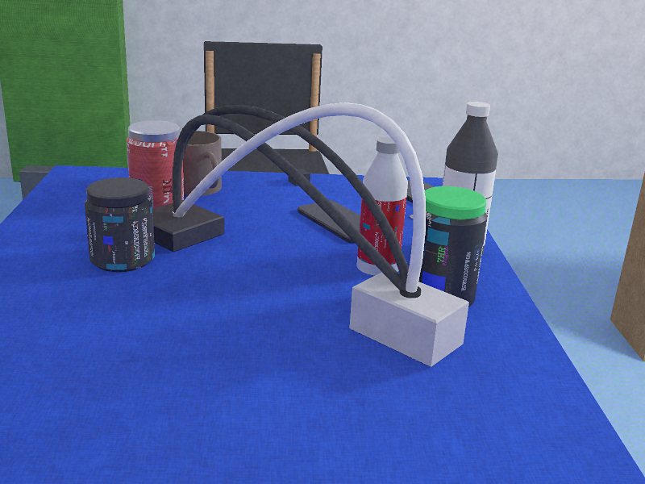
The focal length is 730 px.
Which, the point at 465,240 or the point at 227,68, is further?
the point at 227,68

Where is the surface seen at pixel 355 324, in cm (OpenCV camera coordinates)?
(3.7, 9.2, 81.5)

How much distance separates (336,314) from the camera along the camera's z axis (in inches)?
33.67

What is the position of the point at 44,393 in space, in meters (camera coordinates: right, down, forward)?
(-0.262, 0.143, 0.690)

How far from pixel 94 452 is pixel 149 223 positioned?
0.369m

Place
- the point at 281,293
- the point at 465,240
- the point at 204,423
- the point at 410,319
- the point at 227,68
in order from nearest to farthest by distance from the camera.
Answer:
1. the point at 204,423
2. the point at 410,319
3. the point at 465,240
4. the point at 281,293
5. the point at 227,68

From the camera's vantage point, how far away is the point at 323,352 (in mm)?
779

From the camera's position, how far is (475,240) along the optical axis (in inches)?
32.89

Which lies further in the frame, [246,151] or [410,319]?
[246,151]

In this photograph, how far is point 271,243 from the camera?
103.3cm

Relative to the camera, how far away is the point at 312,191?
0.817 meters

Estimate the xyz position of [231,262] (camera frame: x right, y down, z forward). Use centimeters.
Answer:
(-12.0, 2.7, 96.9)

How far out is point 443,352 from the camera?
0.772 meters

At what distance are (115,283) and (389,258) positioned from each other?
0.346 m

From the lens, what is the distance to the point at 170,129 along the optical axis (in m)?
1.096

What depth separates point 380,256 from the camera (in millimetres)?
790

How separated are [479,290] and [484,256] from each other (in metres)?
0.109

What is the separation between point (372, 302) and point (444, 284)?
0.109 metres

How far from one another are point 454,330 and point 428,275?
9.7 cm

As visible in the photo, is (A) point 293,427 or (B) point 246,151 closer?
(A) point 293,427

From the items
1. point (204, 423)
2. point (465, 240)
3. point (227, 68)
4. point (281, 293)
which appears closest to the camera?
point (204, 423)

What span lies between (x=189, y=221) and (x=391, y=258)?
0.944 ft

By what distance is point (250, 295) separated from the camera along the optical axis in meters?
0.887
